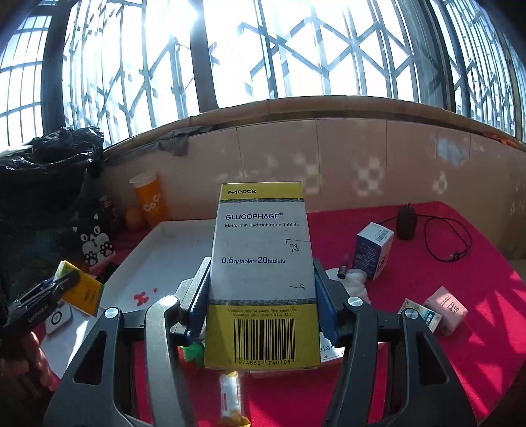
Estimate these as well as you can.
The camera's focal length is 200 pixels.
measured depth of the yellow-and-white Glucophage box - 8 cm
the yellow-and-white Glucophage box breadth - 5 cm
